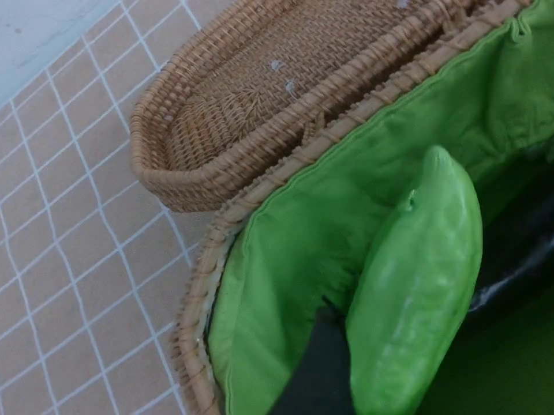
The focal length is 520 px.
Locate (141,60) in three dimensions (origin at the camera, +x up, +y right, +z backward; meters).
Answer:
(0.132, -0.121, -0.476)

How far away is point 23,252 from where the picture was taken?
45.6cm

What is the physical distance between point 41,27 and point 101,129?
0.383ft

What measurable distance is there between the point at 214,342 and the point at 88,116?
0.349 meters

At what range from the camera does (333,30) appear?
34.1cm

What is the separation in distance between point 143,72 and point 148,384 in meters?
0.267

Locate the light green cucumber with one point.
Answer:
(419, 300)

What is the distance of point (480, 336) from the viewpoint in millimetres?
222

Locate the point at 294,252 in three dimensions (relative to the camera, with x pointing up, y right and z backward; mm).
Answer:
(-20, 7, -227)

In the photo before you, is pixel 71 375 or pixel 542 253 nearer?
pixel 542 253

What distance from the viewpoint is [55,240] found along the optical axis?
0.444 metres

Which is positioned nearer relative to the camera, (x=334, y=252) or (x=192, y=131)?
(x=334, y=252)

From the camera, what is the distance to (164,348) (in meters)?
0.367

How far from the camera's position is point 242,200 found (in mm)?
209

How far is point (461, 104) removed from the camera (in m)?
0.210

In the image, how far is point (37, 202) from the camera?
0.468 metres

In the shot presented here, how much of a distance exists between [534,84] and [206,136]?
0.190m

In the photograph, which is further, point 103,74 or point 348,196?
point 103,74
